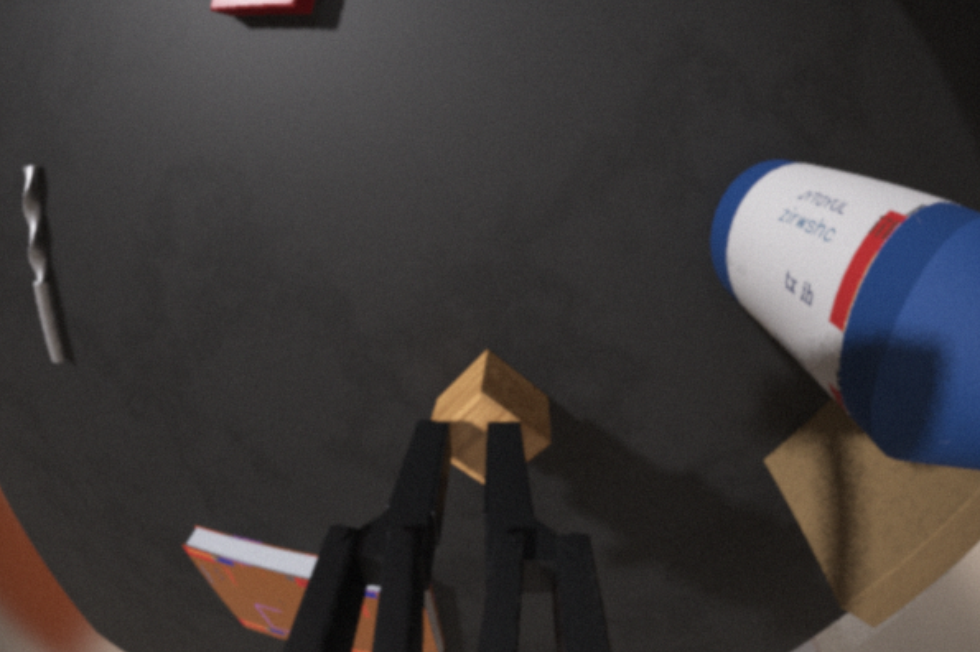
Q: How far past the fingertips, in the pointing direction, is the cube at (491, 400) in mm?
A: 7mm
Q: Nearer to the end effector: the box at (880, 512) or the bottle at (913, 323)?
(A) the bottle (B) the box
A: A
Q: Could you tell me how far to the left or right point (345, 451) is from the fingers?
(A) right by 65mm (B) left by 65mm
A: B
